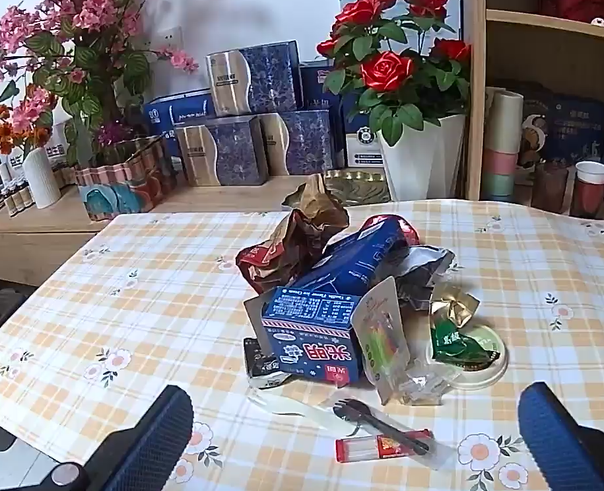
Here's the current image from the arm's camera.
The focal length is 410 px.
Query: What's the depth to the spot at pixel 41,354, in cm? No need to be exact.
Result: 49
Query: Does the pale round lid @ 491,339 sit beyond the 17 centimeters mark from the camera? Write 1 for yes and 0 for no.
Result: 1
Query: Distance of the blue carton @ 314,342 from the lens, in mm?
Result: 352
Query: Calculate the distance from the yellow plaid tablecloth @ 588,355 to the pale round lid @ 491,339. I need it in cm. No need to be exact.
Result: 12
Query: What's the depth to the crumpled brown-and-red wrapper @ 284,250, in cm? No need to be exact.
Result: 46
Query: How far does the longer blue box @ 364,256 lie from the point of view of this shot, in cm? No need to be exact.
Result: 39
